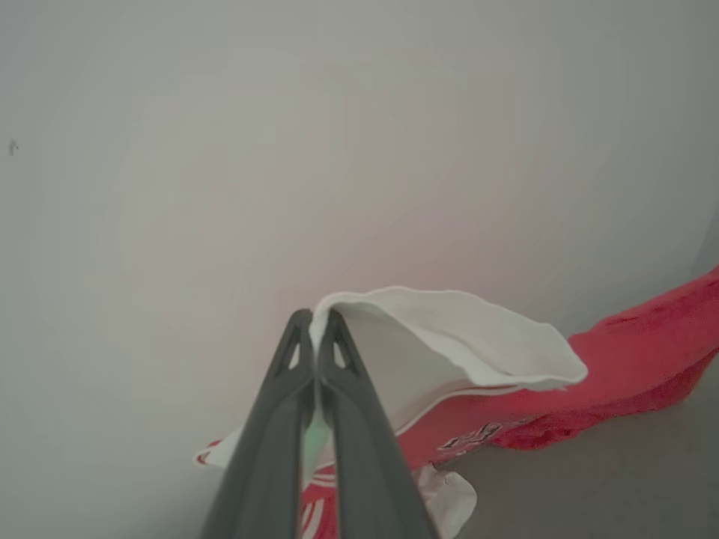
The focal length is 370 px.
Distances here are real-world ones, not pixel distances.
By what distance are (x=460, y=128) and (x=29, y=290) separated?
1.253 ft

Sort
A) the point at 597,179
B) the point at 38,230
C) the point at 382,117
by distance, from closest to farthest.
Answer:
1. the point at 38,230
2. the point at 382,117
3. the point at 597,179

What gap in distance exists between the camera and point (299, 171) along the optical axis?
12.24 inches

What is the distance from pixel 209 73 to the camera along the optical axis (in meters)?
0.27

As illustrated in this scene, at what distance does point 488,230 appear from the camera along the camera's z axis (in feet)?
1.28

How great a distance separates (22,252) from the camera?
244 millimetres

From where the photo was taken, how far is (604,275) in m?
0.51

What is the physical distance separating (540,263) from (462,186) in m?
0.16

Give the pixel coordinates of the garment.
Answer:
[630, 359]

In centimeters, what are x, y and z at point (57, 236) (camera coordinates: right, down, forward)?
(-22.5, -2.5, 25.1)

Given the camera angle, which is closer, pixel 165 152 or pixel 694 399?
pixel 165 152

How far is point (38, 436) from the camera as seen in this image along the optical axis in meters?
0.29

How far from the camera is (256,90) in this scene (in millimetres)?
284

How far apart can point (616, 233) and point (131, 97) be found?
0.54 metres

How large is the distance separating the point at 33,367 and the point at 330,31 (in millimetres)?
359

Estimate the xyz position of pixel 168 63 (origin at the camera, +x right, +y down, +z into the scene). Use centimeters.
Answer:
(-13.6, -14.9, 25.4)

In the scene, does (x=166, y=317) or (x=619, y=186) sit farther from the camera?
(x=619, y=186)

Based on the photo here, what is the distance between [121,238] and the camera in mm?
269

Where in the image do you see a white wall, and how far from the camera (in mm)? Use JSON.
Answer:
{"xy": [70, 188], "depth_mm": 247}
